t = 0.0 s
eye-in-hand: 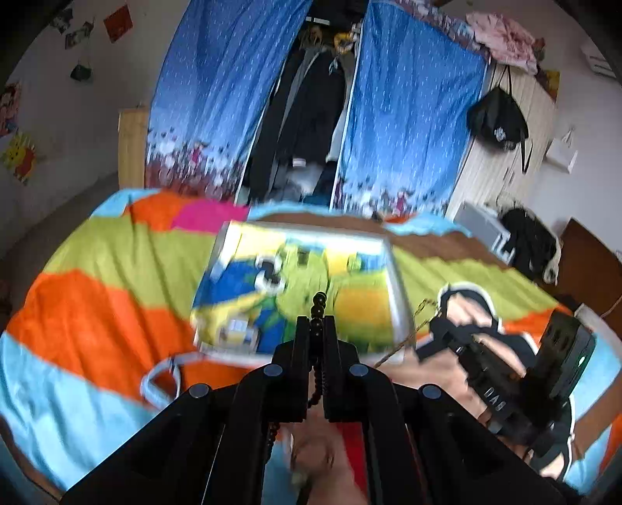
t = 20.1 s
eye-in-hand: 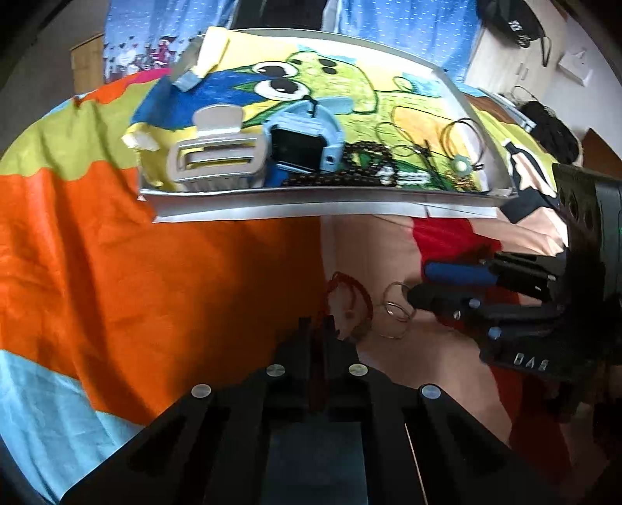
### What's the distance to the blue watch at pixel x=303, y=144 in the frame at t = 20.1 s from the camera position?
Roughly 135 millimeters.

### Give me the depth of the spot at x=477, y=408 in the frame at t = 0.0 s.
Roughly 317 millimeters.

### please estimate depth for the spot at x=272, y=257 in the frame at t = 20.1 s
Roughly 144 millimeters.

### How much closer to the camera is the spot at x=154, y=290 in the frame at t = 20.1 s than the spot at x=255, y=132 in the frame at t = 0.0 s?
851 millimeters.

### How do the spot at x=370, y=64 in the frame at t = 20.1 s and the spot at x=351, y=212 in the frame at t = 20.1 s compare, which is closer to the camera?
The spot at x=351, y=212 in the frame at t = 20.1 s.

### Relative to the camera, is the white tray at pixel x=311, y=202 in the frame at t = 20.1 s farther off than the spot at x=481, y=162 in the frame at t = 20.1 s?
No.

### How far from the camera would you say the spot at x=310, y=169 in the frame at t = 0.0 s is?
Roughly 1239 millimeters.

